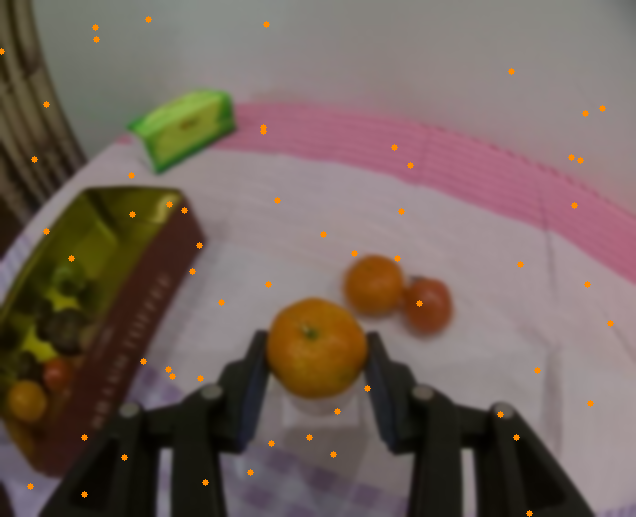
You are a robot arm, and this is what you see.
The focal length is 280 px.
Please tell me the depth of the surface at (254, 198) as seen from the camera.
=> Maybe 25.7 cm.
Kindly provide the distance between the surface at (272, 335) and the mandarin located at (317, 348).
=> 1.9 cm or so.
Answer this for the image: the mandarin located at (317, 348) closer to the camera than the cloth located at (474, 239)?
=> Yes
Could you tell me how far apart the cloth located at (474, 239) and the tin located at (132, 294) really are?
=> roughly 26.1 cm
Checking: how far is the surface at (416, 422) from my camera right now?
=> Estimated at 6.7 cm.
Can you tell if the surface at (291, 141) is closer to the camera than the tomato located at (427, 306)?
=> No
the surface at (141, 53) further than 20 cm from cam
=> Yes
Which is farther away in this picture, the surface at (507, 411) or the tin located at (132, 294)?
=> The tin located at (132, 294), I'd say.
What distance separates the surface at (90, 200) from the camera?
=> 23.6 cm from the camera.
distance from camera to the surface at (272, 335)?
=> 10.4 cm or so.
